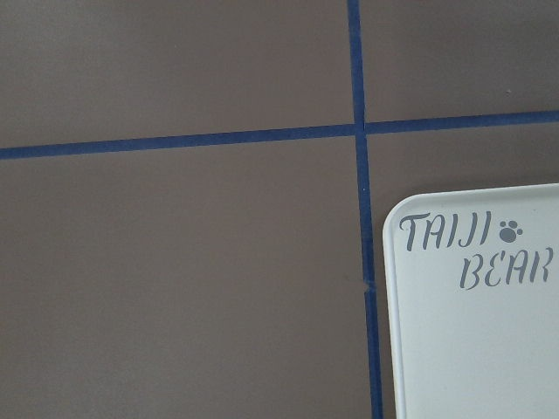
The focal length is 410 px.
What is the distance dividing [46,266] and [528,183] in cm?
42.5

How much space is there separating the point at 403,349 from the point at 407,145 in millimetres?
176

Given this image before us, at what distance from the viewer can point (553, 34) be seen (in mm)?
343

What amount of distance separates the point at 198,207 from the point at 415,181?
0.188 m

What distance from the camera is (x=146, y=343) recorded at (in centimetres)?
35.8

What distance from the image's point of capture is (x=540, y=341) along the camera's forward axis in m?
0.348

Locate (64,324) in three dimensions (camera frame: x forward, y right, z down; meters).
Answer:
(0.358, -0.191, 0.099)

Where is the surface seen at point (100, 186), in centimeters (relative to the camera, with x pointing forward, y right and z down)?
(35.4, -15.7, -2.2)

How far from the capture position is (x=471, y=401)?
349mm

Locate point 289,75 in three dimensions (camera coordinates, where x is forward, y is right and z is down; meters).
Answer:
(0.348, 0.008, -0.117)

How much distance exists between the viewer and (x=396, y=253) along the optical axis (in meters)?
0.348

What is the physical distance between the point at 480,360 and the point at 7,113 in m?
0.463

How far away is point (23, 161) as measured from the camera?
0.355 m

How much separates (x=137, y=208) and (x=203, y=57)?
0.467 ft

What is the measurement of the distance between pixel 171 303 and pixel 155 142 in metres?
0.141

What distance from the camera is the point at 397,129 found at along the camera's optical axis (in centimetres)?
34.8

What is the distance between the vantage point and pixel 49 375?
36.0 centimetres

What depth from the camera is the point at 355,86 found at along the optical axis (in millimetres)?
348
